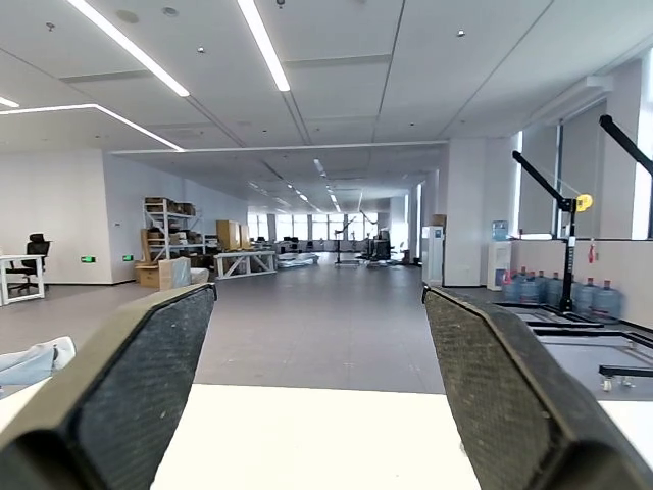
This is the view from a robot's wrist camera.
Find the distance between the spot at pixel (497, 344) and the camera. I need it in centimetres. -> About 6.3 centimetres.
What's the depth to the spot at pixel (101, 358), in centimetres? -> Somewhere near 5.6 centimetres.
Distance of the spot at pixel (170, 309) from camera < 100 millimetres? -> Yep
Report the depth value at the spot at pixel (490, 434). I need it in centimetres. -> The camera is 6.4 centimetres from the spot at pixel (490, 434).
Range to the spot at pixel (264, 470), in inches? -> 13.1 inches from the camera.
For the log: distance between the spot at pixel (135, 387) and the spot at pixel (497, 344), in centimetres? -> They're about 7.2 centimetres apart.
